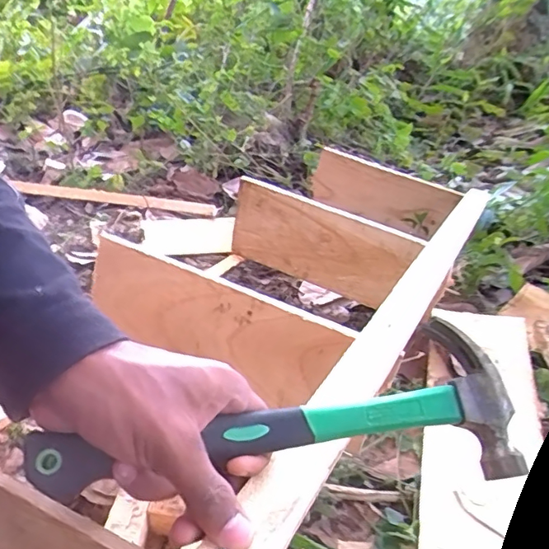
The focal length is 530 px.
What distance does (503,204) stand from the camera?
113.6 centimetres

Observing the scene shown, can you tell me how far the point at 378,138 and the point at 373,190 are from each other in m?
0.474

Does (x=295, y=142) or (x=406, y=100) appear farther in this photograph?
(x=406, y=100)

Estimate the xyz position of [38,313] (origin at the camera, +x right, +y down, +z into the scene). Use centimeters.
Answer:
(-10.9, 1.8, 24.7)

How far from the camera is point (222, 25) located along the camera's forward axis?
163.9cm

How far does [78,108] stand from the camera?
137.4cm

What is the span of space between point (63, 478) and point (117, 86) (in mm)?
1401

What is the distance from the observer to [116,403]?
0.240 meters

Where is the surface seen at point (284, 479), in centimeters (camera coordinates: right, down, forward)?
(0.6, 11.2, 29.1)

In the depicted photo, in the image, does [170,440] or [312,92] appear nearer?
[170,440]

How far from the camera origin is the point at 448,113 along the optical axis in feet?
7.338

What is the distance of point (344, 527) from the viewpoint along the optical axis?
0.488 m

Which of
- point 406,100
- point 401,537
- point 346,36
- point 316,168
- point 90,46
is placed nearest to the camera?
point 401,537

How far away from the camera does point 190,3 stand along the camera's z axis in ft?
8.079

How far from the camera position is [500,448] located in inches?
11.92

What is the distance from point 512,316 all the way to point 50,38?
1355mm

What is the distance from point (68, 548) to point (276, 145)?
3.373 feet

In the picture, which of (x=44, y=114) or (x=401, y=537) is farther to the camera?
(x=44, y=114)

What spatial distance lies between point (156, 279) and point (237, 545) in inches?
12.30

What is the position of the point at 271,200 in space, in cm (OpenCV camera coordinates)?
(-0.4, -10.4, 75.2)

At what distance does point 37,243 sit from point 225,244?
0.679 m

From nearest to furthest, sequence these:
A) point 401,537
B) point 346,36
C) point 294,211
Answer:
point 401,537 → point 294,211 → point 346,36

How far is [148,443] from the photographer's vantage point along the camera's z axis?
0.241 metres
